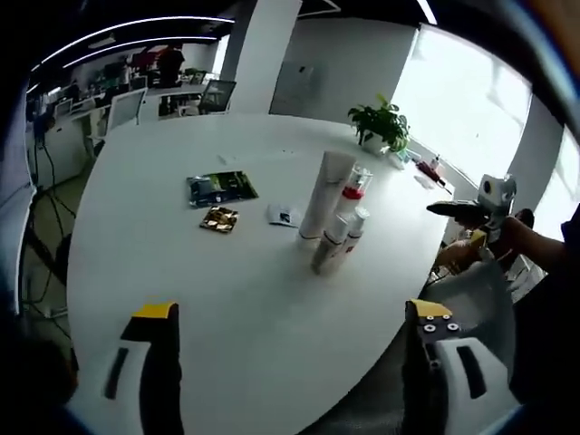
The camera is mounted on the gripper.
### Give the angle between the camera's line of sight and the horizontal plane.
Around 40 deg.

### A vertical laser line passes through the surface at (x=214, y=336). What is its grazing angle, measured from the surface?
Around 90 deg.

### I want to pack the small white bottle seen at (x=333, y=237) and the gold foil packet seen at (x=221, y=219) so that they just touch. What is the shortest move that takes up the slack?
Around 150 millimetres.

